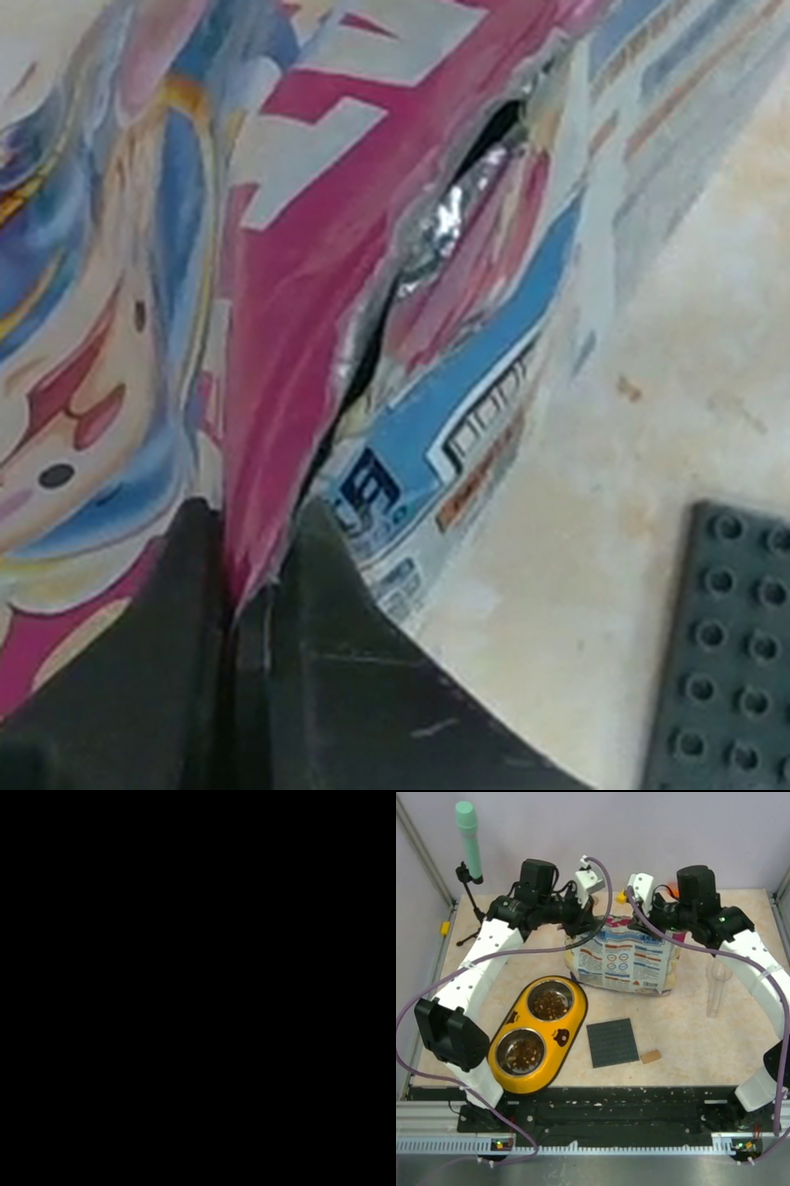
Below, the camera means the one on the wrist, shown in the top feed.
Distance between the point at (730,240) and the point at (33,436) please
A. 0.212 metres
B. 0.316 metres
B
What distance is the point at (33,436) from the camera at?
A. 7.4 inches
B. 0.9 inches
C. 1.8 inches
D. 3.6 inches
A
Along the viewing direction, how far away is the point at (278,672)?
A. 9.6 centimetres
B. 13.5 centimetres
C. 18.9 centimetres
A
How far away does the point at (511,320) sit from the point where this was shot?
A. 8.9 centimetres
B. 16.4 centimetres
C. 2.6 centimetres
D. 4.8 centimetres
B
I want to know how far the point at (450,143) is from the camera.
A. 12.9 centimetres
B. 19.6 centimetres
A
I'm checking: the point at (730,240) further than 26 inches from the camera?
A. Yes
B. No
B
